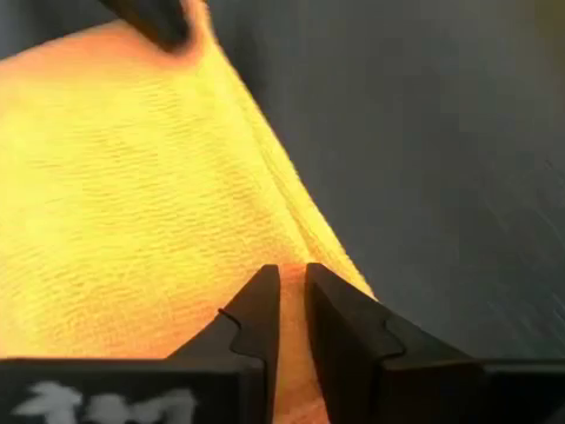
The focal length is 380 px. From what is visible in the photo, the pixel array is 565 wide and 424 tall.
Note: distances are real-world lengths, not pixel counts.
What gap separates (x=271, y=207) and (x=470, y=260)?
0.075 m

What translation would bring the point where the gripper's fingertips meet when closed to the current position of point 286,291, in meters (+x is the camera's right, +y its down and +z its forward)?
(-0.001, 0.005, 0.004)

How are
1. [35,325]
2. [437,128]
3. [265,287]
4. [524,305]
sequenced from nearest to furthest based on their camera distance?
[265,287] → [35,325] → [524,305] → [437,128]

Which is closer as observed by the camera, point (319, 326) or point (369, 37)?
point (319, 326)

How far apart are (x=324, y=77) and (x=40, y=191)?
0.123m

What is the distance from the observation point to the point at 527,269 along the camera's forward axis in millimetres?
140

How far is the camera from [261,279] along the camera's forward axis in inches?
3.63

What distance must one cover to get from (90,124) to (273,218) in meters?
0.072

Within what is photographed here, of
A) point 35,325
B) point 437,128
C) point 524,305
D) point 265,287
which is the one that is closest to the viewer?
point 265,287

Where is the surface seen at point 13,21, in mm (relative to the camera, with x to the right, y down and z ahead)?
(-135, -95, 179)

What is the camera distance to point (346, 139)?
0.521 ft

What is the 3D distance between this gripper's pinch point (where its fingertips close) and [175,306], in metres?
0.037

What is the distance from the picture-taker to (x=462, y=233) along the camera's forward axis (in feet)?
0.474

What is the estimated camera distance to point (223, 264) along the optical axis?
119mm

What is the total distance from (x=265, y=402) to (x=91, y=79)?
4.87 inches

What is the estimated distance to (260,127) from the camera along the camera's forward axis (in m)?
0.134

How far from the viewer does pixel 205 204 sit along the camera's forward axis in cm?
12.4

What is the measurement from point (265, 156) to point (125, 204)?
50mm

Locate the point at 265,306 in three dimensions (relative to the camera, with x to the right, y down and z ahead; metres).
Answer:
(-0.004, 0.019, 0.077)

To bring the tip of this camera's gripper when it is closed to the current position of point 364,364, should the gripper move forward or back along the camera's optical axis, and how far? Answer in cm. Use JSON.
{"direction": "back", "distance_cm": 4.6}

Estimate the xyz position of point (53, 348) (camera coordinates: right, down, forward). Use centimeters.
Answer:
(-7.0, 4.2, 11.0)

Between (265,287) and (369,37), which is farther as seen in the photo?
(369,37)

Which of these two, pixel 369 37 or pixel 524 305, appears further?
pixel 369 37

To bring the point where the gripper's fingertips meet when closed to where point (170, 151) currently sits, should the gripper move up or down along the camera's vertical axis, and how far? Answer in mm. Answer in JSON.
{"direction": "up", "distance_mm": 40}

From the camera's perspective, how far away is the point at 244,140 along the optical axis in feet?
0.425

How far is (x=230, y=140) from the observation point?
129mm

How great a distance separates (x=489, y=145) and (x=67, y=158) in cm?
16.1
